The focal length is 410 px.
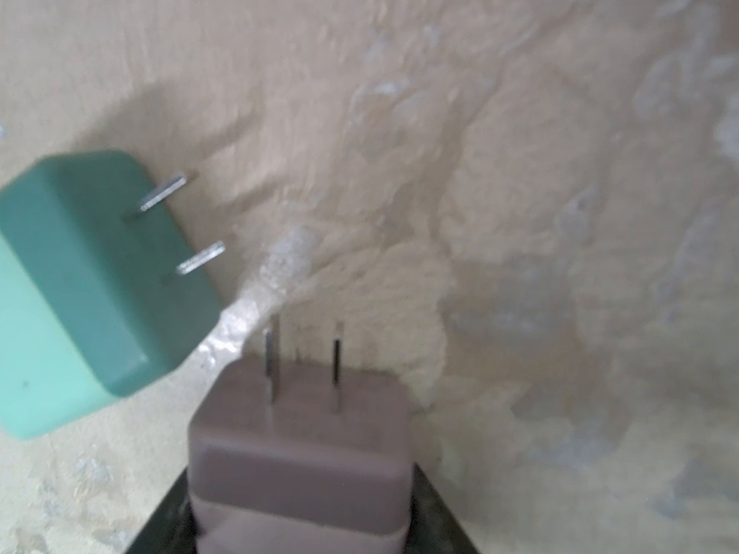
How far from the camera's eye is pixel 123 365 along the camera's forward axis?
66 millimetres

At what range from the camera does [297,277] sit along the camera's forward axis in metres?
0.087

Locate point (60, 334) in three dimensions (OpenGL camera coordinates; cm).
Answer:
(-5.4, -1.0, -6.4)

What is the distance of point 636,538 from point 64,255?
12.8 centimetres

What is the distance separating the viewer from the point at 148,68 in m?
0.075

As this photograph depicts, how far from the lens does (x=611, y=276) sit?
84 millimetres

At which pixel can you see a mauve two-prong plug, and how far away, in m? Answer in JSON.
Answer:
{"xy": [301, 468], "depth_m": 0.070}

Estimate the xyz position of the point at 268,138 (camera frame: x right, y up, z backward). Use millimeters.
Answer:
(-21, 26, -78)

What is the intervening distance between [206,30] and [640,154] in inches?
3.18

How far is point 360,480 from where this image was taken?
71mm

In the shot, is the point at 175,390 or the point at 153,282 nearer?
the point at 153,282

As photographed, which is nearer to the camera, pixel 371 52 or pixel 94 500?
pixel 371 52

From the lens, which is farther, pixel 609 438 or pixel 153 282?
pixel 609 438

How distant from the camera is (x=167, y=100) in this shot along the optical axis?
0.077m

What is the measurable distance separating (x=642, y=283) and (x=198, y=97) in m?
0.091

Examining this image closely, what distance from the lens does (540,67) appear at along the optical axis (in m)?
0.074

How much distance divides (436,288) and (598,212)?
0.031 meters

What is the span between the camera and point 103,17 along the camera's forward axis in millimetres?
72
